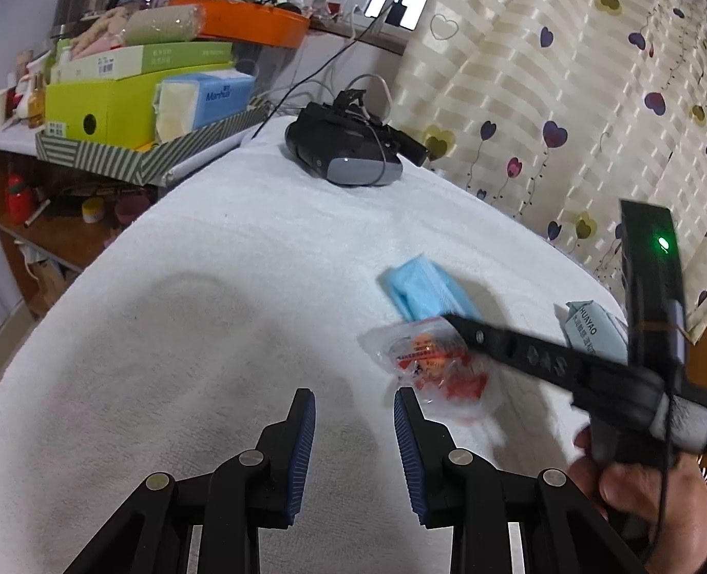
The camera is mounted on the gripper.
lens-to-pixel (x=469, y=214) distance (cm): 43.3
viewer distance to pixel (x=82, y=318) (cm): 12.9
estimated depth of pixel (x=572, y=373) (cm): 10.4
camera range to pixel (x=514, y=98) (cm): 50.1
pixel (x=328, y=92) depth (cm): 61.1
